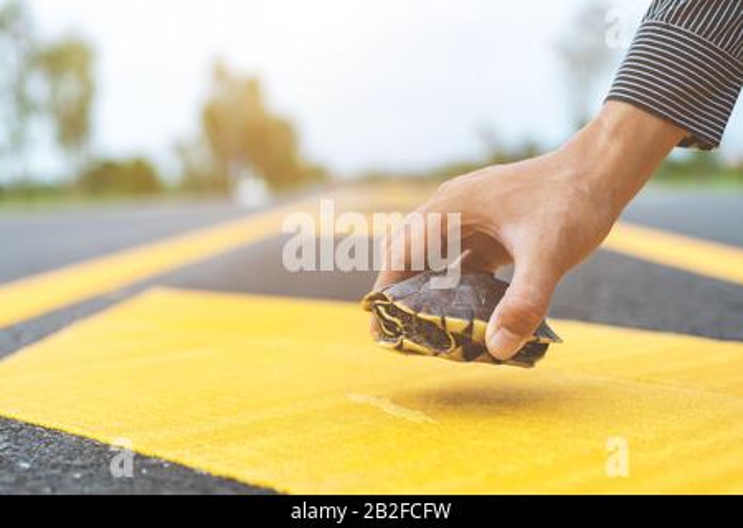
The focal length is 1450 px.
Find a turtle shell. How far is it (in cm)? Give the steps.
Position in the image: (448, 319)
Edges: (364, 304), (560, 340)
Size in pixels = √((560 − 364)² + (340 − 304)²) = 199 px
True size ≈ 12.0 cm
Distance from the camera = focal length × true size / size in pixels = 1450 × 12.0 / 199 = 87.4 cm
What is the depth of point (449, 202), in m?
0.878
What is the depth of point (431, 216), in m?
0.883
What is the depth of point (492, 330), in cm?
83.6
